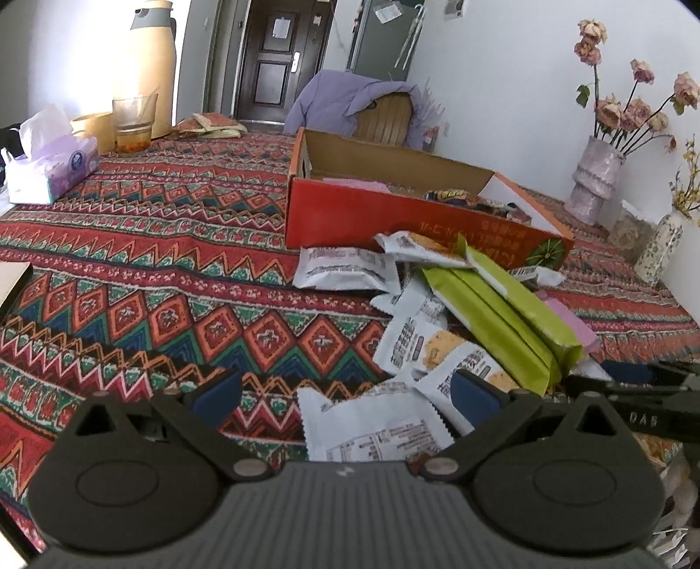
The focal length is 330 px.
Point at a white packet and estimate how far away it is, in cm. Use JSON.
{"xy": [324, 267], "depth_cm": 25.5}
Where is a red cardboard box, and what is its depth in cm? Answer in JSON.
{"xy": [324, 214], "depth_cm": 27.5}
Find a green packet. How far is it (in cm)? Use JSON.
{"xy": [499, 328], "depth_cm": 22.2}
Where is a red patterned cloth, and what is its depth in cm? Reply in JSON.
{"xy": [164, 267], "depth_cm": 23.8}
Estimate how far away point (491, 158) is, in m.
1.397
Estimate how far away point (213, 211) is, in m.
0.325
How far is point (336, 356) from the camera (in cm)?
20.8
